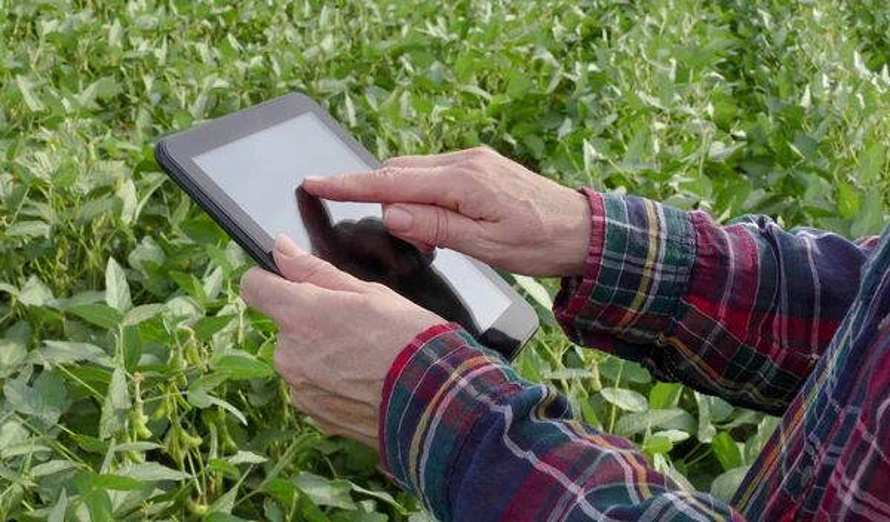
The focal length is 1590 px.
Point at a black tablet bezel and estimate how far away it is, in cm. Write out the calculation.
Pixel: (249, 230)
Opposite edges: (169, 135), (537, 319)
Size in pixels = √((537 - 169)² + (319 - 135)²) = 411 px
Real size ≈ 18.4 cm
Depth = focal length × real size / size in pixels = 1590 × 18.4 / 411 = 71.2 cm
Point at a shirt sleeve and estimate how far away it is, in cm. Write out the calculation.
Pixel: (711, 297)
Opposite edges: (565, 279), (844, 315)
Size in pixels = √((844 - 565)² + (315 - 279)²) = 281 px
Real size ≈ 12.9 cm
Depth = focal length × real size / size in pixels = 1590 × 12.9 / 281 = 73.0 cm
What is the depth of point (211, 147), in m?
0.726
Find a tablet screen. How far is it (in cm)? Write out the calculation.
Pixel: (347, 226)
Opposite edges: (223, 146), (499, 315)
Size in pixels = √((499 - 223)² + (315 - 146)²) = 324 px
Real size ≈ 15.3 cm
Depth = focal length × real size / size in pixels = 1590 × 15.3 / 324 = 75.1 cm
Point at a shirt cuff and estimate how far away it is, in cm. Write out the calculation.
Pixel: (628, 273)
Opposite edges: (594, 344), (660, 205)
Size in pixels = √((660 - 594)² + (344 - 205)²) = 154 px
Real size ≈ 7.1 cm
Depth = focal length × real size / size in pixels = 1590 × 7.1 / 154 = 73.3 cm
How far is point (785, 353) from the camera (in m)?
0.726
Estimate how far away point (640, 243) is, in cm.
72.2
